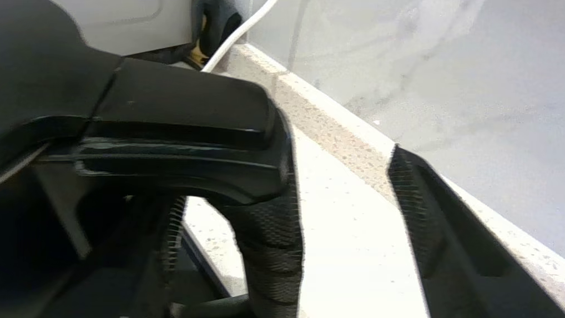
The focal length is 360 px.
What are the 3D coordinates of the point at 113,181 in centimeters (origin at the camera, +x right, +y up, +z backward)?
(-3.9, -0.5, -8.0)

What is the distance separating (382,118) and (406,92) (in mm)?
38

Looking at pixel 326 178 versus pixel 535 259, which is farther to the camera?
pixel 326 178

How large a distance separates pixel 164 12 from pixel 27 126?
39.6cm

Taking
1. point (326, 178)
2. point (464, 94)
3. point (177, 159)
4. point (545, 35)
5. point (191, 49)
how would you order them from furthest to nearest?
point (191, 49), point (326, 178), point (464, 94), point (545, 35), point (177, 159)

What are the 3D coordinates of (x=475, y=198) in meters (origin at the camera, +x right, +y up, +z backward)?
(0.160, -0.033, -0.302)

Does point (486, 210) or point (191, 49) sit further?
point (191, 49)

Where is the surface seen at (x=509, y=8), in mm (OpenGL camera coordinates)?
(151, 100, -248)

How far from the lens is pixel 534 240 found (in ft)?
0.894

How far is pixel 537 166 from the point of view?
0.261 m

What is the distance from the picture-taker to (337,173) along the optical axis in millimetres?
369

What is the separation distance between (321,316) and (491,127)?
0.624 feet

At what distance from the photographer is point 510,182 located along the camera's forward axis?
0.278m

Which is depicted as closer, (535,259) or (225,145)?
(225,145)

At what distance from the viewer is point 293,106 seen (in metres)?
0.417

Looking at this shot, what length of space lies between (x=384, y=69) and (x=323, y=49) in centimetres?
8.0

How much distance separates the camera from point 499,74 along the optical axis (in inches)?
10.40

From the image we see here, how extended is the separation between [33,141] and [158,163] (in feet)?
0.085

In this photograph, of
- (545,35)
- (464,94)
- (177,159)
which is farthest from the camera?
(464,94)

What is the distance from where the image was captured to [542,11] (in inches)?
9.26

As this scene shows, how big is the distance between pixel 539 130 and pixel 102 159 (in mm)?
281

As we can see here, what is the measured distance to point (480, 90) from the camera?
0.278 meters

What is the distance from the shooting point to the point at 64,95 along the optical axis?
0.253ft
